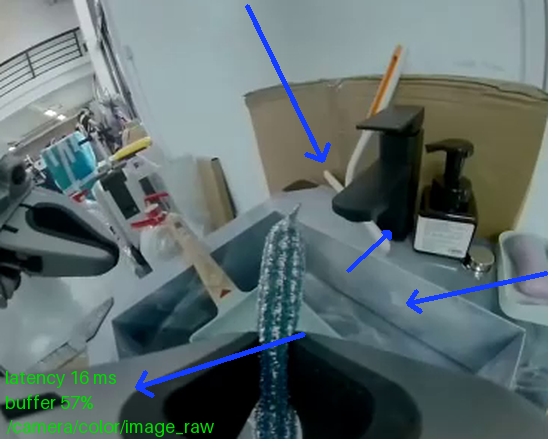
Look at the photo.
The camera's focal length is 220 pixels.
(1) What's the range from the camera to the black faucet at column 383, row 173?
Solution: 222 mm
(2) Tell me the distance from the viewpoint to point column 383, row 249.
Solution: 263 mm
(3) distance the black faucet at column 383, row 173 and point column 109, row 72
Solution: 5549 mm
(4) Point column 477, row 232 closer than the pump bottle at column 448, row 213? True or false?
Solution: False
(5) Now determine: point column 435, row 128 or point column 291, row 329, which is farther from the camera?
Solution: Point column 435, row 128
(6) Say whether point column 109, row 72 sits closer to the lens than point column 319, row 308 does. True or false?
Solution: False
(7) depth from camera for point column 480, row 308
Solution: 179 mm
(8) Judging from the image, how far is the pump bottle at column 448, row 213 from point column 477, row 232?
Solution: 109 mm
